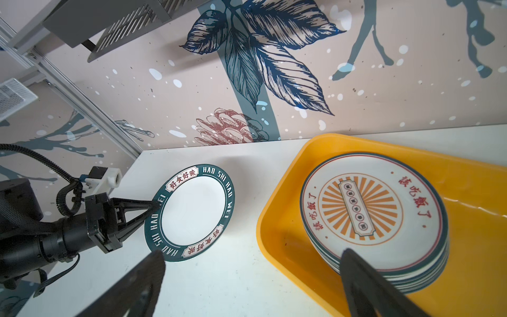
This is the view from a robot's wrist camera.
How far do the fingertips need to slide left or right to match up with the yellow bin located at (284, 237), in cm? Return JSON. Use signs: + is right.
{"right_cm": 6.1}
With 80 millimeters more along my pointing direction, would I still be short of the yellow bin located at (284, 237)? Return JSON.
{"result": true}
